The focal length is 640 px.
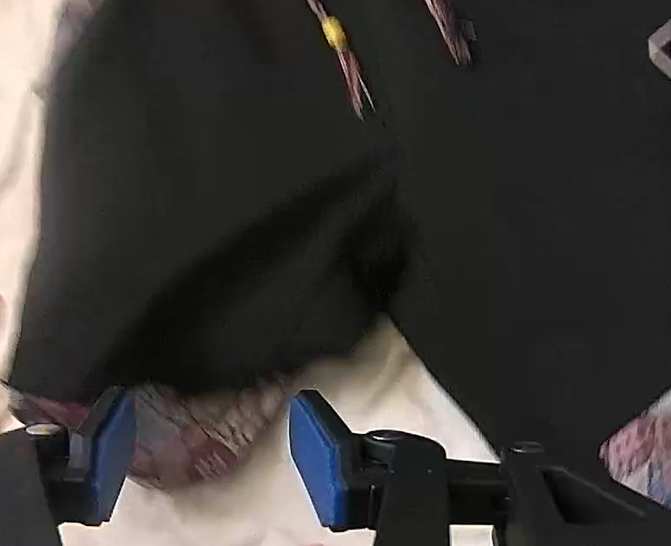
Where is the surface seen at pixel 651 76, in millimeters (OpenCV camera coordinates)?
(159, -93, 283)

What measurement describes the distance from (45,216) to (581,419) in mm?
336

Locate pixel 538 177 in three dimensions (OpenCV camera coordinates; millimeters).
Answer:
(97, -43, 294)

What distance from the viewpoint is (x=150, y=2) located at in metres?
0.415

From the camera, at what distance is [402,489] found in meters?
0.083

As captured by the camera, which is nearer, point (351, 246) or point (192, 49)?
point (351, 246)

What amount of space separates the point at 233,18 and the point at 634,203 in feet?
0.869

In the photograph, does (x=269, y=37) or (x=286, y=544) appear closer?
(x=286, y=544)

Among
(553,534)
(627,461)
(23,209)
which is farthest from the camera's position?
(23,209)

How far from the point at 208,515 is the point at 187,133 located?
0.218m

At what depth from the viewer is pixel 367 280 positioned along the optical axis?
12.16 inches

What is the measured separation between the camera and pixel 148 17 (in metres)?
0.409

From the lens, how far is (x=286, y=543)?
0.942 feet

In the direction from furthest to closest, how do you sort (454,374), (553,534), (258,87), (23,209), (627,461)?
(23,209) → (258,87) → (454,374) → (627,461) → (553,534)

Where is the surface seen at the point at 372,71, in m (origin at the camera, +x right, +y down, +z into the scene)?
(0.022, -0.109, 0.343)

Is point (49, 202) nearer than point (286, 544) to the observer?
No

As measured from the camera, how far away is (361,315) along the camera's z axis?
301 mm

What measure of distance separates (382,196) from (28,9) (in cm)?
41.2

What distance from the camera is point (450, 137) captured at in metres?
0.316

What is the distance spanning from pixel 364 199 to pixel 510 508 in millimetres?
245

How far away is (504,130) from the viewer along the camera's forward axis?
12.07 inches

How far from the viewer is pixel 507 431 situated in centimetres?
26.7

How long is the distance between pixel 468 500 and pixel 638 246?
21.7 cm
